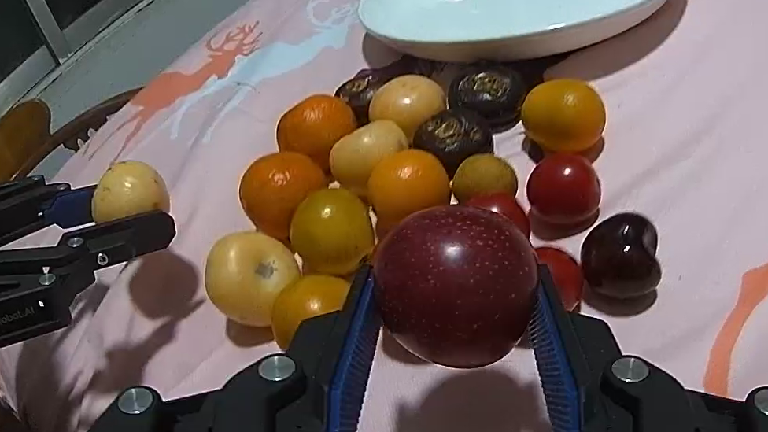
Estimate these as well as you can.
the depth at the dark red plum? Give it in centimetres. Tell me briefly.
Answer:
Close to 9.8 cm.
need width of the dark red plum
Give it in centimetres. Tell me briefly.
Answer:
3.6 cm wide.
